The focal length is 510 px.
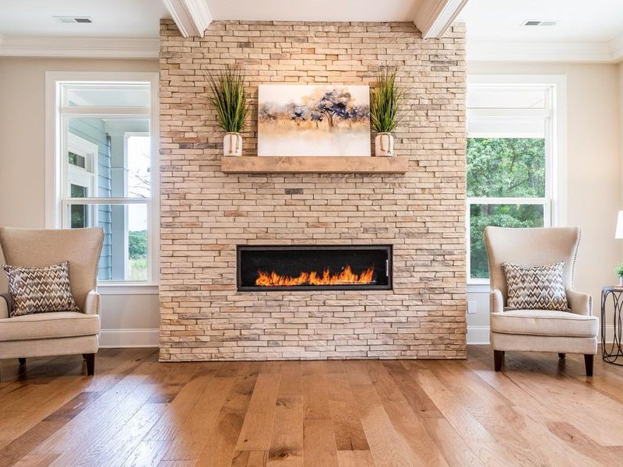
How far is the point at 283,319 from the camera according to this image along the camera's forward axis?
166 inches

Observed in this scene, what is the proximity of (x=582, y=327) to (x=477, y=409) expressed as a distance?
128cm

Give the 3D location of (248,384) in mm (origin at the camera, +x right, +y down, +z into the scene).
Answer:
(-423, 1022, 3453)

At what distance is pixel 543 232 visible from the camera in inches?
171

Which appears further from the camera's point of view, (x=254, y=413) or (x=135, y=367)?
(x=135, y=367)

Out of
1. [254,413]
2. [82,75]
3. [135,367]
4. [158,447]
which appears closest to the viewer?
[158,447]

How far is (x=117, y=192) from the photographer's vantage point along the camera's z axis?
4.87 m

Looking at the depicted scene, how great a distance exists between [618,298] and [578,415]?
238cm

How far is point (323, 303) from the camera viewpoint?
4.23 meters

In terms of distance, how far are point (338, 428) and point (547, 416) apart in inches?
45.8

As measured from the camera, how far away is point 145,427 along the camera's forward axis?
8.62 ft

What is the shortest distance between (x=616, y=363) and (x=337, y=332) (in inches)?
87.2

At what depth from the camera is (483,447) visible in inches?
92.6

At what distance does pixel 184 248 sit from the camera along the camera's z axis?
4223mm

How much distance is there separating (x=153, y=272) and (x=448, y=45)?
331cm

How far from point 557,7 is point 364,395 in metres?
3.33

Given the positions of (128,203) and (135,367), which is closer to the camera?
(135,367)

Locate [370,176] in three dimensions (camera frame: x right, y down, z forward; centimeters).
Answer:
(49, -48, 427)

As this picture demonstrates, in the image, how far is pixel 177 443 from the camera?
2413 millimetres

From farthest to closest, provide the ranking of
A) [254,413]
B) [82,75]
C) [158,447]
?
[82,75]
[254,413]
[158,447]

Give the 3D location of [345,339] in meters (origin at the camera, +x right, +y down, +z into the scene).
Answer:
(0.28, 0.88, 4.22)

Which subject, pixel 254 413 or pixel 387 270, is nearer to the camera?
pixel 254 413

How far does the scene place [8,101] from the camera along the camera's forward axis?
4.76 metres
